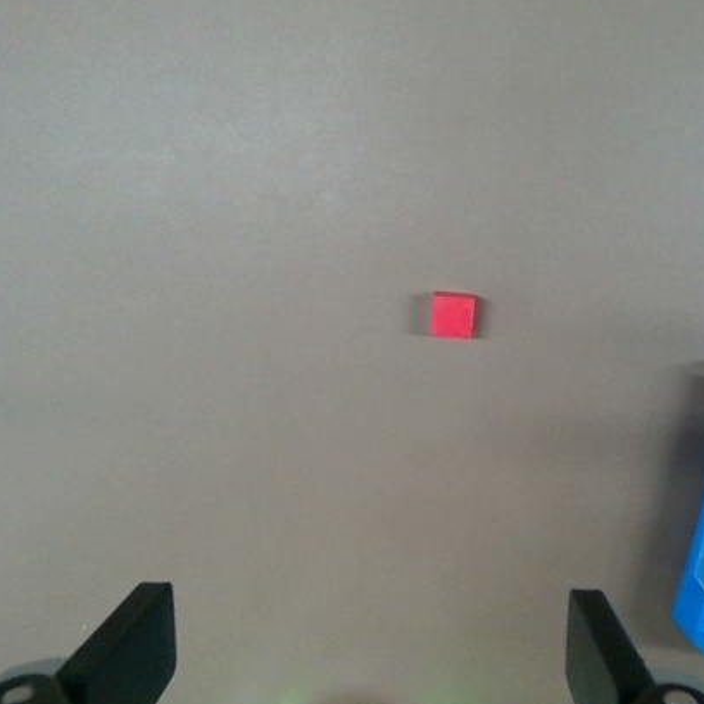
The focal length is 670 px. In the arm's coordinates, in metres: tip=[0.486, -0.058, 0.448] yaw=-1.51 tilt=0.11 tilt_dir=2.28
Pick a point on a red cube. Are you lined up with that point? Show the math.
Red cube: at (452, 316)
Going straight down, the gripper lands at: (447, 371)
Error right in the picture: about 0.006 m
Error up in the picture: about 0.051 m
Picture right, in the arm's axes = (cos(yaw), sin(yaw)) = (cos(-1.51), sin(-1.51)) = (0.061, -0.998)
Picture up, in the arm's axes = (-sin(yaw), cos(yaw)) = (0.998, 0.061)
Move = error right * picture right + error up * picture up = 0.006 * (0.061, -0.998) + 0.051 * (0.998, 0.061) = (0.051, -0.003) m
Target = tip + move = (0.486, -0.058) + (0.051, -0.003) = (0.537, -0.061) m
Length of the move = sqrt(0.051^2 + (-0.003)^2) = 0.051 m
Lined up (within 0.02 m)? 0.051 >= 0.02, so no
